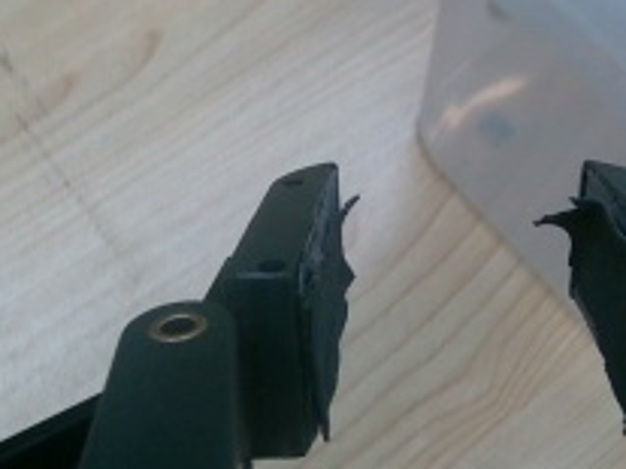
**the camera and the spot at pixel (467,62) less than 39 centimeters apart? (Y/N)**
Y

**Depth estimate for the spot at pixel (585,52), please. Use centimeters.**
12.6 centimeters

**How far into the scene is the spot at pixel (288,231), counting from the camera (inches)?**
3.6 inches

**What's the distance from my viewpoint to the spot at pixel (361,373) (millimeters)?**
198 millimeters

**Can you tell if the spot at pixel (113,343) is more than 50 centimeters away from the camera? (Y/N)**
N

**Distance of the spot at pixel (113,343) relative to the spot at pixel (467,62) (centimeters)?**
13.0 centimeters

